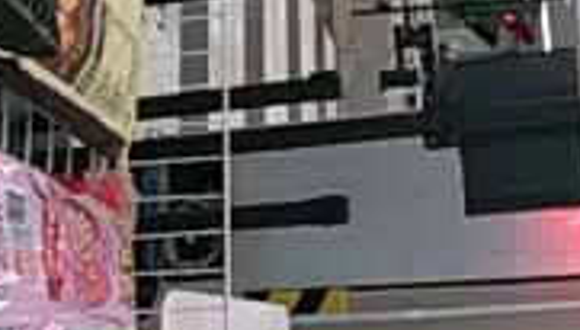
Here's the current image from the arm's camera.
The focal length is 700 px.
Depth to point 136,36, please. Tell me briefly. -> It's about 47cm away.
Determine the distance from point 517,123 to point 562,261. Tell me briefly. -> Estimated: 65cm.
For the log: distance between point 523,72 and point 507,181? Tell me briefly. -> roughly 23cm
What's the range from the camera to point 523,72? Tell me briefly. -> I'd say 142cm.
